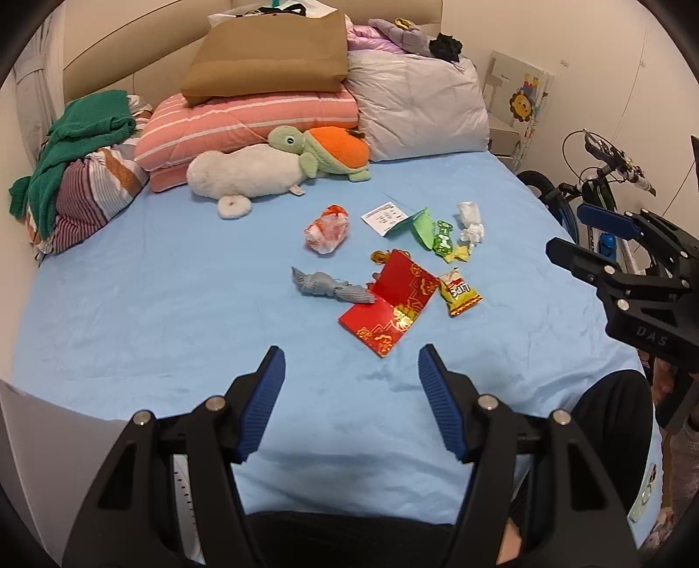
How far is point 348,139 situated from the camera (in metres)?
0.57

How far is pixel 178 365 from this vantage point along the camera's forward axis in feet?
1.13

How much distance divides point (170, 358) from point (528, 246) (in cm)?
76.3

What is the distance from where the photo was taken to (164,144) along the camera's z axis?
473mm

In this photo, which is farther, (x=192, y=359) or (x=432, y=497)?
(x=192, y=359)

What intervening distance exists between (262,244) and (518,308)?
1.638 feet

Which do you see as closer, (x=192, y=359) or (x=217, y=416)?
(x=217, y=416)

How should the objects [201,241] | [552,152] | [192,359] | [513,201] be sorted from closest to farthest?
[192,359] < [201,241] < [513,201] < [552,152]

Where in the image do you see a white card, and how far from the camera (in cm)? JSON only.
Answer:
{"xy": [384, 217], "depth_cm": 54.4}

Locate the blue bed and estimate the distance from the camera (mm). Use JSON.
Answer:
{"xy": [152, 306], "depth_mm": 397}

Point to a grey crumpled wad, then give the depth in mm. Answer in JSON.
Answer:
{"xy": [327, 286], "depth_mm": 412}

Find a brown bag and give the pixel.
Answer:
[271,53]

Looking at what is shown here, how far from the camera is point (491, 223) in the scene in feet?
1.86

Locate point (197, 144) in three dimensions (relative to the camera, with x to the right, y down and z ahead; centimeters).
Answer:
(-37.1, -33.5, 50.6)

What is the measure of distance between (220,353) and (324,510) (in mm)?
271

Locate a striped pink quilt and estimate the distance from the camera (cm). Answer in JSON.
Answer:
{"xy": [244, 122], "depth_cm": 52.1}

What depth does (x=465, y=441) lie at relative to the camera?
0.206 feet

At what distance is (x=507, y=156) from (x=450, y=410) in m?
1.56

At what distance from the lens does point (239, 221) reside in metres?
0.52

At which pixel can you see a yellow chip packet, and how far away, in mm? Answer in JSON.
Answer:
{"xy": [458, 293], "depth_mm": 424}

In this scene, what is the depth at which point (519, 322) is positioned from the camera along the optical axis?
1.376 feet

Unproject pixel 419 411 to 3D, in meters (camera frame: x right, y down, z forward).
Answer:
(0.093, 0.177, 0.334)

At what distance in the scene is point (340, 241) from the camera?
0.47 metres
